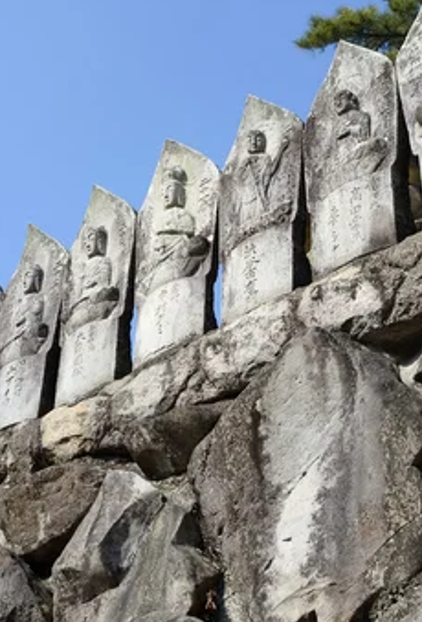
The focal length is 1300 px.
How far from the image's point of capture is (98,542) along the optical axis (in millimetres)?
4192

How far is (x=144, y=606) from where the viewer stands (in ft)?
12.7

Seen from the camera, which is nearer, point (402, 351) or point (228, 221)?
point (402, 351)

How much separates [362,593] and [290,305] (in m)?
1.11

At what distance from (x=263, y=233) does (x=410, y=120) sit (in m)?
0.64

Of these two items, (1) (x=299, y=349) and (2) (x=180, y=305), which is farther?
(2) (x=180, y=305)

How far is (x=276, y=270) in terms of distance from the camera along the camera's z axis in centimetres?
449

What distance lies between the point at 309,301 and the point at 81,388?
3.86 feet

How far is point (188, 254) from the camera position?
192 inches

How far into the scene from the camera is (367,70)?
4710mm

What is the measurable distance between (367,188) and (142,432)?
1.11 m

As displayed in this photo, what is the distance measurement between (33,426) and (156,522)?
98cm

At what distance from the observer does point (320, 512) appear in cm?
368

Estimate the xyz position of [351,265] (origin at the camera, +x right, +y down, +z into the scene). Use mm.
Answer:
(447, -146, 4165)

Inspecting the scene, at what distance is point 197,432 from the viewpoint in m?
4.25

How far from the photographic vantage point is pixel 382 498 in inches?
141

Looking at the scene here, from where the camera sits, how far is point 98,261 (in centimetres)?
535

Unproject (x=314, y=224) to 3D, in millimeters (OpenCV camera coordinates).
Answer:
(356, -297, 4491)

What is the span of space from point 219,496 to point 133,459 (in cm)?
57

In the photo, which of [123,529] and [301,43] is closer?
[123,529]

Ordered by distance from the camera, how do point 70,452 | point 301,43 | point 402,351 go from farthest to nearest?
1. point 301,43
2. point 70,452
3. point 402,351

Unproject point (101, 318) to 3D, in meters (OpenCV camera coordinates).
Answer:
(-0.43, 0.03, 5.12)

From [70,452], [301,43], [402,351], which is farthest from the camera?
[301,43]
